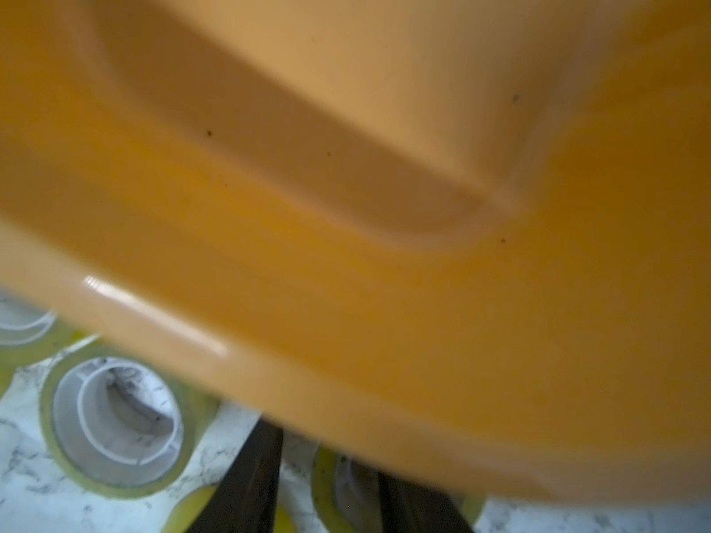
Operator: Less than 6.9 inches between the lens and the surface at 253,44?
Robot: yes
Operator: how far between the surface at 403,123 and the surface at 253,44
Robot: ~1.8 inches
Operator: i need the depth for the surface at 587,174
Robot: ~3.2 inches
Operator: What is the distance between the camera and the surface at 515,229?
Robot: ~3.4 inches
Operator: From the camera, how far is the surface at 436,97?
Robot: ~3.2 inches
